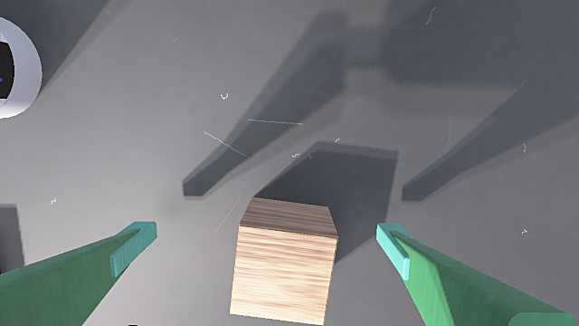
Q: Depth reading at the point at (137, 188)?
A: roughly 15.9 centimeters
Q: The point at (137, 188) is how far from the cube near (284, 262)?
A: roughly 8.9 centimeters
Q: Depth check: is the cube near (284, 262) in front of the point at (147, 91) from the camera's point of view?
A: yes
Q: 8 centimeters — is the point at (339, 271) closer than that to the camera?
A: no
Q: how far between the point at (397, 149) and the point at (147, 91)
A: roughly 12.7 centimeters
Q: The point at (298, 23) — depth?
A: roughly 14.4 centimeters
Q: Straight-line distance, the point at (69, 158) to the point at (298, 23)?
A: roughly 13.3 centimeters
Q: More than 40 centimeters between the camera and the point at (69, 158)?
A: no
